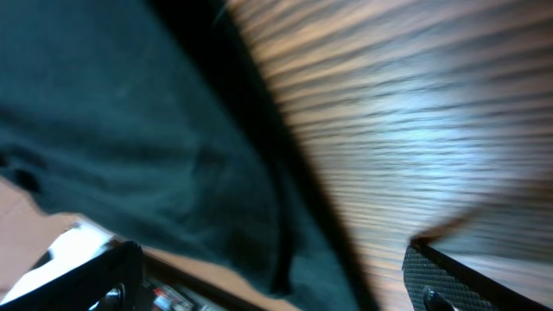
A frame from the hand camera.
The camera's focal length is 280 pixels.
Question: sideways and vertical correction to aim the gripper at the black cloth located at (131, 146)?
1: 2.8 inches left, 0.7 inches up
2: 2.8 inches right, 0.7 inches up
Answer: 1

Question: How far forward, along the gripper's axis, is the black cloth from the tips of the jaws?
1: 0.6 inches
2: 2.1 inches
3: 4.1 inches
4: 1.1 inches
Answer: 2

